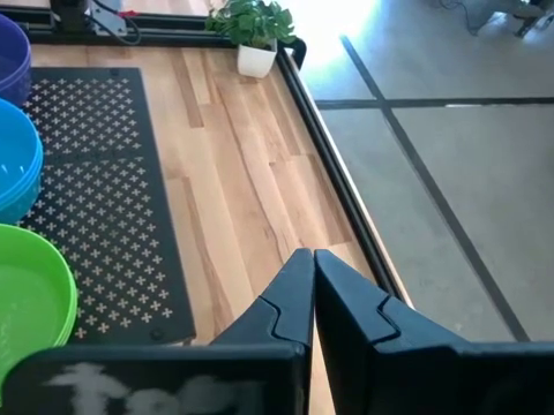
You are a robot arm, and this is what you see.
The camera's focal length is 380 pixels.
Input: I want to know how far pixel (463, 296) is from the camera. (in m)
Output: ~1.606 m.
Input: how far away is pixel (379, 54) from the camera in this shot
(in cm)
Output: ~249.5 cm.
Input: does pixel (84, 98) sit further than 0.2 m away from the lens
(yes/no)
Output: Yes.
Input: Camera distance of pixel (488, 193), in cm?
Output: ~201.6 cm.
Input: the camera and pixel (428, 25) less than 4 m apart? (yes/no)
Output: Yes.
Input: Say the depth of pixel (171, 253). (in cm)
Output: ~33.4 cm.
